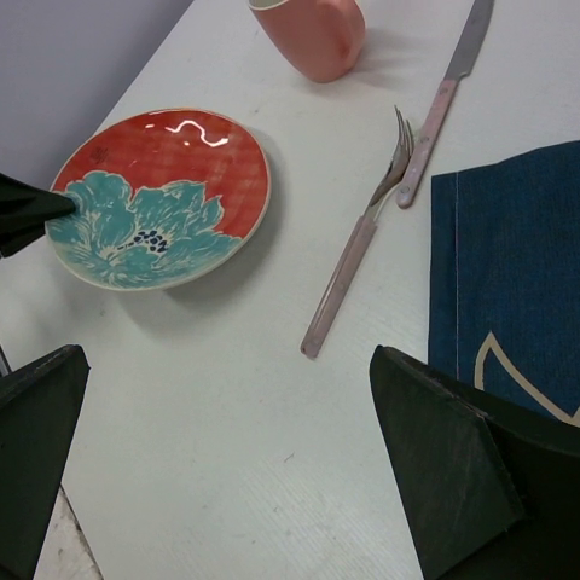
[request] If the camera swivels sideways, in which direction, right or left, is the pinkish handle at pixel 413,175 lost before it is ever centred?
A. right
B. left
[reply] B. left
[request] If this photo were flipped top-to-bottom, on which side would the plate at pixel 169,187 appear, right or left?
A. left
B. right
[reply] A. left
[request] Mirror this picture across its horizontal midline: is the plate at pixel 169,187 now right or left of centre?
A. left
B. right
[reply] A. left
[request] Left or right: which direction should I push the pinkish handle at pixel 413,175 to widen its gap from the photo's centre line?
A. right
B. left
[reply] A. right
